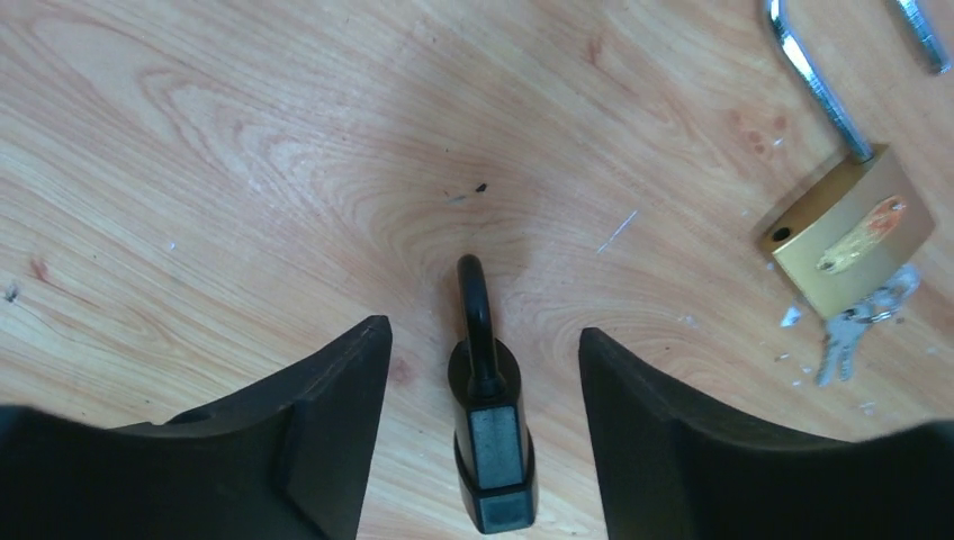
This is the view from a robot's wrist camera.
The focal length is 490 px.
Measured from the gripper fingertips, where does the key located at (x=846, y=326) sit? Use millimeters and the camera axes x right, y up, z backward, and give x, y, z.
161, -5, -64
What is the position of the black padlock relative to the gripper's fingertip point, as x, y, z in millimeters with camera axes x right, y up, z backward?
3, -31, -1
